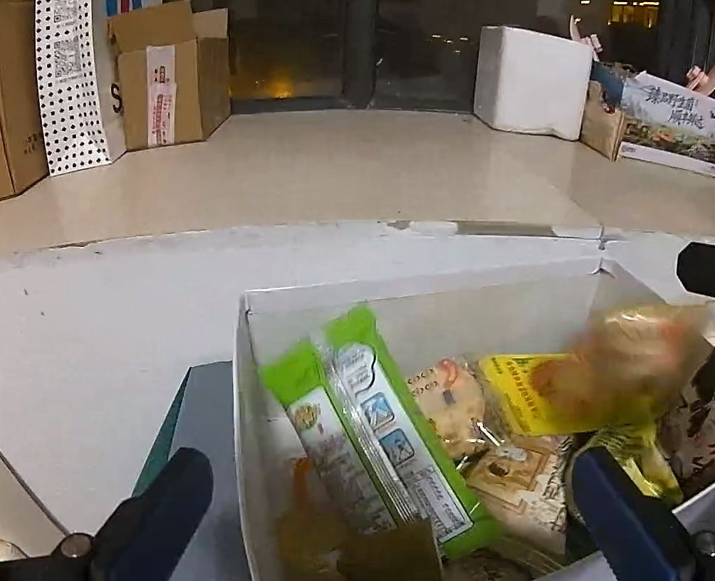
Find the depth of the point at 384,406. Tell me briefly.
Answer: 225 mm.
What distance separates the white foam block @ 532,77 from the camera? Tell me briefly.
Answer: It's about 605 mm away.
Which is nearer in depth, the dotted paper bag @ 90,38 or the printed carton @ 678,123? Tell me briefly.
Answer: Going with the dotted paper bag.
The yellow pack @ 528,394 and the point at 489,11: which one is nearer to the camera? Tell me briefly.
Answer: The nearer one is the yellow pack @ 528,394.
Which of these is closer to the viewer: the point at 503,527 or the point at 572,239? Tell me briefly.
Answer: The point at 503,527 sits closer.
distance camera the green pack @ 397,436
Tell me briefly.
Answer: Its depth is about 217 mm.
What distance is the point at 484,426 from the camera at? Tell me briefly.
Answer: It's 238 mm away.
Along the viewing direction, how far away is the point at 202,278? Tell me briefly.
Answer: Approximately 339 mm.
